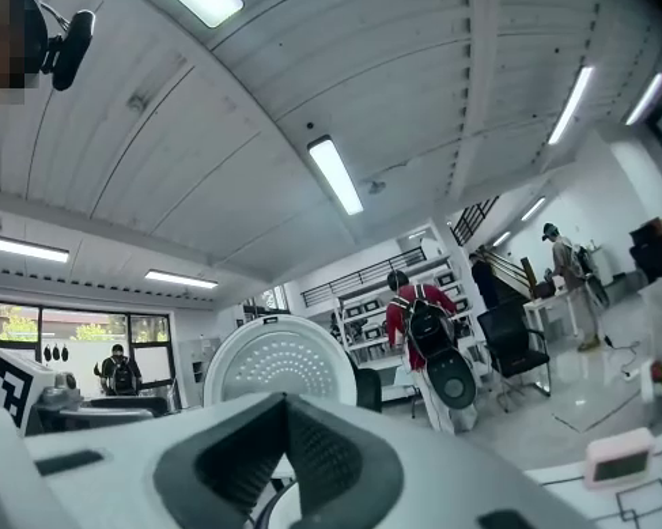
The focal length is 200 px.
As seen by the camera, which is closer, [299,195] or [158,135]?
[158,135]

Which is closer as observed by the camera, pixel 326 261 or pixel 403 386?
pixel 403 386

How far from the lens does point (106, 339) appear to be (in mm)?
2114

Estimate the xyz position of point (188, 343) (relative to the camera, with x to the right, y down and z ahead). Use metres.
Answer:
(-2.930, 1.600, 3.391)

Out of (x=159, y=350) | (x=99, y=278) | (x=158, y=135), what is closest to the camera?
(x=158, y=135)

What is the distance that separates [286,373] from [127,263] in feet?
10.785

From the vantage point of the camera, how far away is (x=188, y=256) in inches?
95.81

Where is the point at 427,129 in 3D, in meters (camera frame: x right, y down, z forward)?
(1.077, -1.454, 2.051)

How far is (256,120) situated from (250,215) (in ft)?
4.298

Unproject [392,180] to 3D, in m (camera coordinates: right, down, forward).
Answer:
(0.818, -1.107, 2.693)

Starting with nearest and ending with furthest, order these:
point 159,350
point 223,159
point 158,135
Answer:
1. point 158,135
2. point 223,159
3. point 159,350

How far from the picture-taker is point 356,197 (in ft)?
7.262

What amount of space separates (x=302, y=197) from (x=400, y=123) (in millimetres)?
1326

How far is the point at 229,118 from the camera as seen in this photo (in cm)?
130.1

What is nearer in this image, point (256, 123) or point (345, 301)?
point (256, 123)

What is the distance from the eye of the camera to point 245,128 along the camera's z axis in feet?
4.691

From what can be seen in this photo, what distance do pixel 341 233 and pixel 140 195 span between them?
2.886 meters

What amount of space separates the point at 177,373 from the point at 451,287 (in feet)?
16.750

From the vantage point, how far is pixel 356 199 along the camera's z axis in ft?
7.341

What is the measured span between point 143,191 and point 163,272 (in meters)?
1.230

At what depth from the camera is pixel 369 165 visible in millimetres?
2326

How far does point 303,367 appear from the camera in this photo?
13.40 inches

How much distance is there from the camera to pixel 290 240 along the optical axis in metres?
3.228
